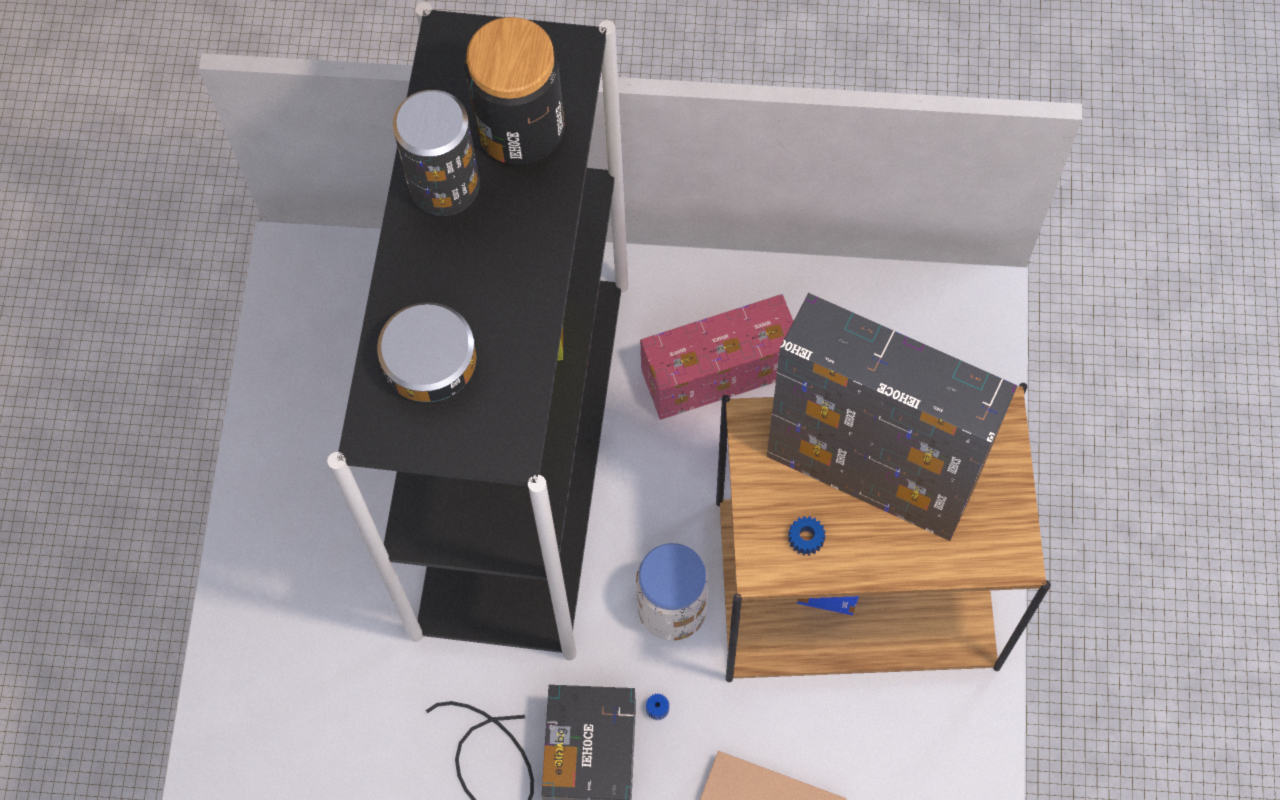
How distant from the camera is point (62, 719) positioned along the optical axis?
3.097m

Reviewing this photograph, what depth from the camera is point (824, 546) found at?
6.607 ft

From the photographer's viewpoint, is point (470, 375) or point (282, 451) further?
point (282, 451)

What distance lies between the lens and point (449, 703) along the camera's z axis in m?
2.295

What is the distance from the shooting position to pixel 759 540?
2.017 m

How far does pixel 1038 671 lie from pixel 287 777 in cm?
130.2

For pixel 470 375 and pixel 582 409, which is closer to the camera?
pixel 470 375

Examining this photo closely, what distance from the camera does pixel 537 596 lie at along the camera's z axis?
2.333 m

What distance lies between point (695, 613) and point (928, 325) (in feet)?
1.601

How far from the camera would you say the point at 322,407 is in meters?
2.436

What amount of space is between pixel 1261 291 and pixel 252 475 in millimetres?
1765

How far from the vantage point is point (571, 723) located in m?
2.207

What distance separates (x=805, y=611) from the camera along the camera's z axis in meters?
2.319

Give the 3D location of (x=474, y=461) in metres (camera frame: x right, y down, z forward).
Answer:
(-0.145, 0.054, 1.779)

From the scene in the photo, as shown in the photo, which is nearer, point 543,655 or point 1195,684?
point 543,655

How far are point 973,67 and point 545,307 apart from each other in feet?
6.077

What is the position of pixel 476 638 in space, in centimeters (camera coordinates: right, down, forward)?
(-18.7, 27.3, 231.6)
